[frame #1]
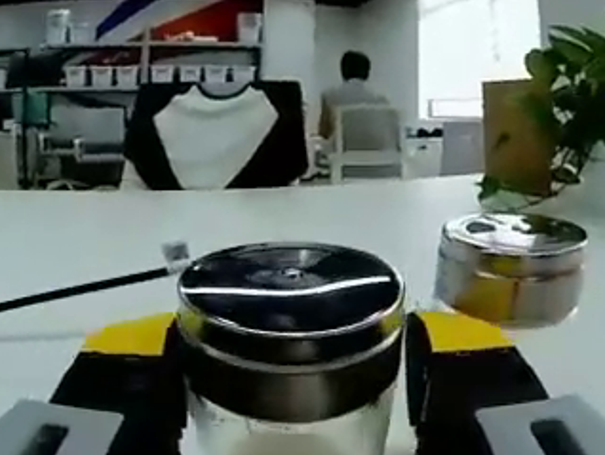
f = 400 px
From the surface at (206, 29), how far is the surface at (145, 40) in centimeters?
79.4 cm.

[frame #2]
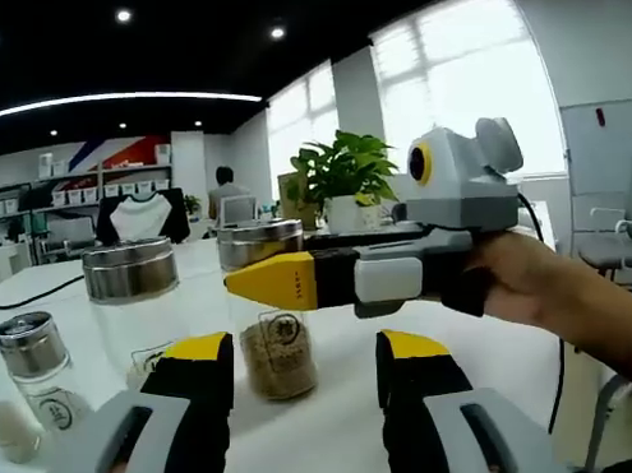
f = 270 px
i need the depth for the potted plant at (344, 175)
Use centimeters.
87.8 cm.

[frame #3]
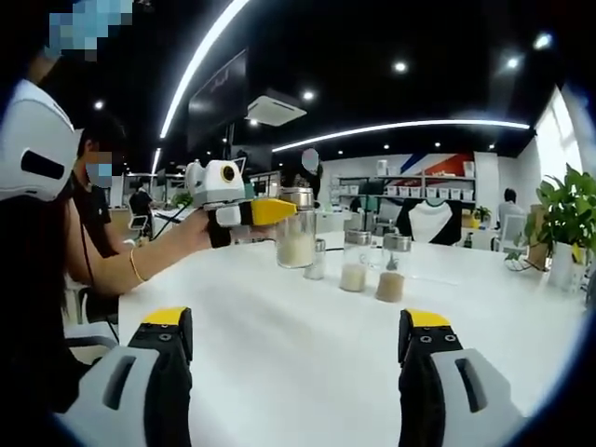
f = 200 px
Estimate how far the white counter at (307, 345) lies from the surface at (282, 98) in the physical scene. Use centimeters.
327.5 cm.

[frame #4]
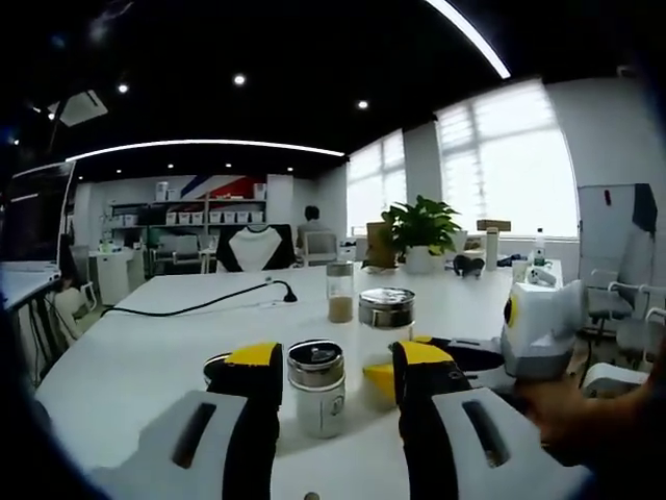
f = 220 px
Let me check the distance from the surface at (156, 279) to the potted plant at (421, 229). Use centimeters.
123.9 cm.

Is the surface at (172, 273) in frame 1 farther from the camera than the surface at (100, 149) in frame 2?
No.

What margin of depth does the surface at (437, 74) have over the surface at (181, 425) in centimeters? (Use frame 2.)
189.1 cm.

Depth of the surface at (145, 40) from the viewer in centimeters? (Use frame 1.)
418.1 cm.

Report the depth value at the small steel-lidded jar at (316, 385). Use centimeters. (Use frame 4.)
13.5 cm.

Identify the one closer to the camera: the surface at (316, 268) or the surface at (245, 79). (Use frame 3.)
The surface at (316, 268).

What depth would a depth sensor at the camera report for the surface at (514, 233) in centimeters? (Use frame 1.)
12.3 cm.

